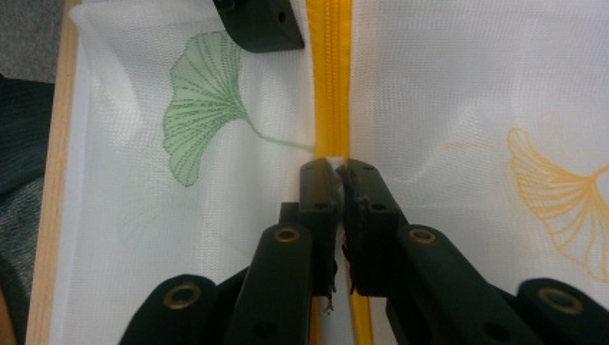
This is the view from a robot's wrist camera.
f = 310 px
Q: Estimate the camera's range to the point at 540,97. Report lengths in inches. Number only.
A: 5.4
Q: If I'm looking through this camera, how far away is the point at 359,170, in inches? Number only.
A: 3.7
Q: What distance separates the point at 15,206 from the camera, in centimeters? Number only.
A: 17.6
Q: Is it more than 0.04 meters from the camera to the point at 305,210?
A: yes
